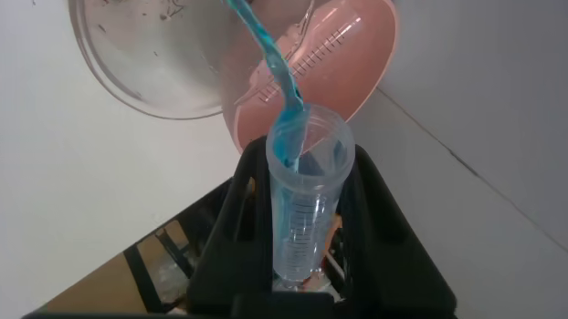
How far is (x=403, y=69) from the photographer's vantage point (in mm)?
368

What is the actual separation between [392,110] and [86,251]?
0.425 meters

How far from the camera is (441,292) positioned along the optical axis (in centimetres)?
6.7

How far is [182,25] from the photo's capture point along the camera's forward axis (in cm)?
19.6

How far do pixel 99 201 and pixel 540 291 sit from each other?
52.2cm

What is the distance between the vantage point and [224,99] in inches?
7.80

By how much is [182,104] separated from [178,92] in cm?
1.4

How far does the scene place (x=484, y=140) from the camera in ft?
1.072

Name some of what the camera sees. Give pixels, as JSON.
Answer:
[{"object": "blue tube", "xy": [304, 200]}]

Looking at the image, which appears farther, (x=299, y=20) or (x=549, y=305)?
(x=549, y=305)

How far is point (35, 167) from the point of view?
0.673 ft

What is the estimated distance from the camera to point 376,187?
0.095 m

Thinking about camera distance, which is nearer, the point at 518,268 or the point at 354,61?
the point at 354,61

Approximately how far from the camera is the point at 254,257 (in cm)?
7.6

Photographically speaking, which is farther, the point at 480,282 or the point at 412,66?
the point at 480,282

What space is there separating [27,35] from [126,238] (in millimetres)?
256

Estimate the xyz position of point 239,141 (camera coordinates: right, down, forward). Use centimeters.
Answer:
(-3.1, -1.2, 20.5)

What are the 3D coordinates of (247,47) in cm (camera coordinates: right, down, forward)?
(-2.1, -6.6, 17.6)
